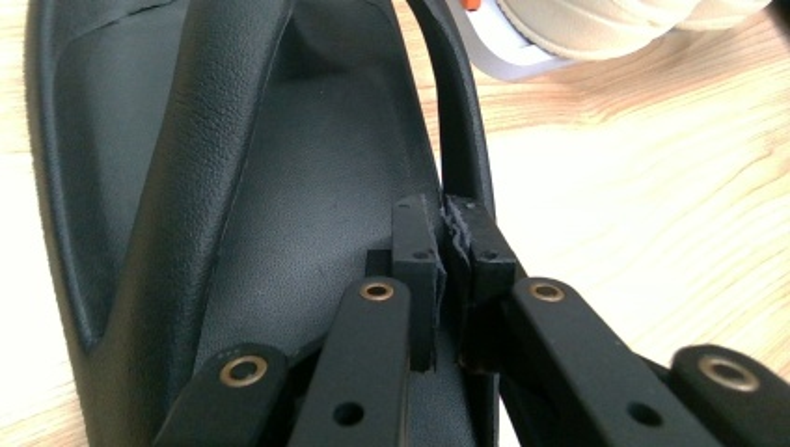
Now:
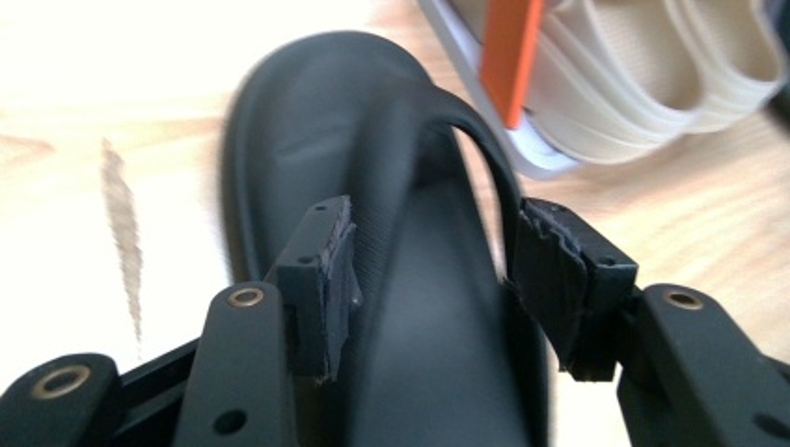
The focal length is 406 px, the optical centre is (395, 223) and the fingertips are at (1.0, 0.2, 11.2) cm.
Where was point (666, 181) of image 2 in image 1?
[658, 92]
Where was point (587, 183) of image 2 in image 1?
[566, 88]
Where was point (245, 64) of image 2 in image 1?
out of view
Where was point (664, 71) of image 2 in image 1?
out of view
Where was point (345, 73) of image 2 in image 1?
out of view
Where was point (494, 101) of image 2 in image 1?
out of view
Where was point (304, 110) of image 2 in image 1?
out of view
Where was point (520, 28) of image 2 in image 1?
out of view
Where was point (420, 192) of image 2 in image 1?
[339, 81]
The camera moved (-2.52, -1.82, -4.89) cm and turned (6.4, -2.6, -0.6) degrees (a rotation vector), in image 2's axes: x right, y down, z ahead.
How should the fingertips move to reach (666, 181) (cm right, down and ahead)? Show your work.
In image 1: (658, 92)
Lens distortion: small
With the camera's turn undone = (658, 92) rotated by (-6.4, 2.6, 0.6) degrees = (678, 140)
Shift in y = 140 - 181 = -41 px
Pixels from centre = 140 - 223 = -83 px
Depth = (focal length · move down - pixels from centre · move ahead) / shift = (406 · (-1.82) - (-83) · (-4.89)) / (-41) = (-738.92 - 405.87) / (-41) = -1144.79 / (-41) = 27.9 cm
Right of the camera = (x - centre x) · depth / focal length = (666 - 395) · 27.9 / 406 = 18.6 cm
Down from the camera = (y - centre y) · depth / focal length = (181 - 223) · 27.9 / 406 = -2.9 cm
Offset = (right, down, depth) - fingertips = (18.6, -2.9, 27.9) - (1.0, 0.2, 11.2) = (17.6, -3.1, 16.7) cm
Between the fingers? no
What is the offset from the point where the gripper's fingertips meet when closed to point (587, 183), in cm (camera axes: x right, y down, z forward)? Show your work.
In image 1: (566, 88)
Lens distortion: small
With the camera's turn undone = (566, 88) rotated by (-6.4, 2.6, 0.6) degrees = (584, 136)
Shift in y = 136 - 183 = -47 px
Pixels from centre = 136 - 223 = -87 px
Depth = (focal length · move down - pixels from centre · move ahead) / shift = (406 · (-1.82) - (-87) · (-4.89)) / (-47) = (-738.92 - 425.43) / (-47) = -1164.35 / (-47) = 24.8 cm
Right of the camera = (x - centre x) · depth / focal length = (587 - 395) · 24.8 / 406 = 11.7 cm
Down from the camera = (y - centre y) · depth / focal length = (183 - 223) · 24.8 / 406 = -2.4 cm
Offset = (right, down, depth) - fingertips = (11.7, -2.4, 24.8) - (1.0, 0.2, 11.2) = (10.7, -2.6, 13.6) cm
Between the fingers? no
